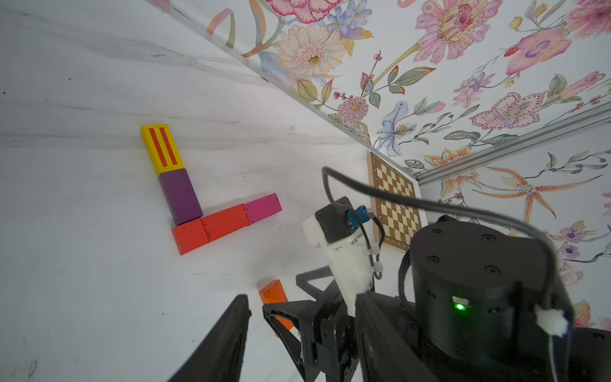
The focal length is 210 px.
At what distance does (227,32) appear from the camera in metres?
0.405

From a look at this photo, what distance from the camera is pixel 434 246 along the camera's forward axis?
0.133 metres

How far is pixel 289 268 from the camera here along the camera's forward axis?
0.330 metres

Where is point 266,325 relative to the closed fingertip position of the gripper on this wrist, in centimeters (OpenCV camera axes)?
(-4.7, 12.1, 18.6)

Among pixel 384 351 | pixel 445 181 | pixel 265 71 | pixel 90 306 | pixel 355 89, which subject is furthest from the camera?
pixel 445 181

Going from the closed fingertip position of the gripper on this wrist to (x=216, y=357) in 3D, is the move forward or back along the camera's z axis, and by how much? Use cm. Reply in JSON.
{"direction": "back", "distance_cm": 3.3}

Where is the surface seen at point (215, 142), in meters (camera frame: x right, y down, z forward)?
(-0.130, -0.061, 0.318)

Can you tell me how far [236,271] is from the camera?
0.914 feet

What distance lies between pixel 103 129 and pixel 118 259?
13.5 centimetres

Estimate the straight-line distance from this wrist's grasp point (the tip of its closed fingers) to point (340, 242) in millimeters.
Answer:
94

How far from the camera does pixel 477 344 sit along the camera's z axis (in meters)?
0.107

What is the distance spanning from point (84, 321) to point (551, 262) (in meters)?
0.330

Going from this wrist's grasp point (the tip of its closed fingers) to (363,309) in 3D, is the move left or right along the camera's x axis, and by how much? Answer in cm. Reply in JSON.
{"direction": "right", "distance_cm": 2.4}

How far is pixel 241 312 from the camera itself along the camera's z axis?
8.4 centimetres

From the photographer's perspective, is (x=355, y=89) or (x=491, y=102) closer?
(x=355, y=89)

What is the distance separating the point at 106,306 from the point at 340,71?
20.53 inches

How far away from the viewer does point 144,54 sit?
0.292 meters

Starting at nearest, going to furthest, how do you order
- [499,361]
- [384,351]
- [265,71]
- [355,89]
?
1. [384,351]
2. [499,361]
3. [265,71]
4. [355,89]

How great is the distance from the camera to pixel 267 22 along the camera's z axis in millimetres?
394

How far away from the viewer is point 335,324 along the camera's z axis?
6.67 inches

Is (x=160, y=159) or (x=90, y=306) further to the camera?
(x=160, y=159)

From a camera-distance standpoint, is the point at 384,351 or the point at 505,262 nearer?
the point at 384,351

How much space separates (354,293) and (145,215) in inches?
9.07

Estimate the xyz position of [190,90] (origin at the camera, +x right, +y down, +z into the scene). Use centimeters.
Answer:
(-16.7, -13.3, 31.9)

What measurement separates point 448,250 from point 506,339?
0.043m

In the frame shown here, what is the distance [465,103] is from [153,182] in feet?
2.347

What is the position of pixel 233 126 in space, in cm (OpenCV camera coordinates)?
(-11.2, -9.0, 34.8)
